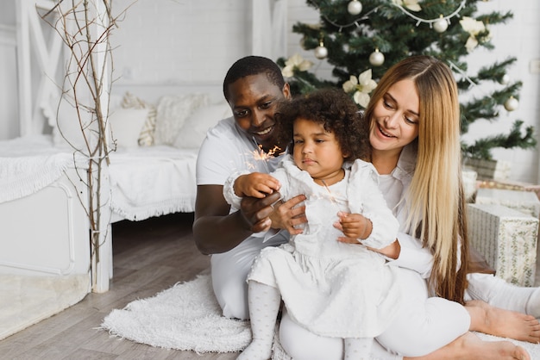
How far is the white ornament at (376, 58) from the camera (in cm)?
250.8
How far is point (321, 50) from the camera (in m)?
2.71
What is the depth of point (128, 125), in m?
3.44
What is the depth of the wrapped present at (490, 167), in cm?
320.3
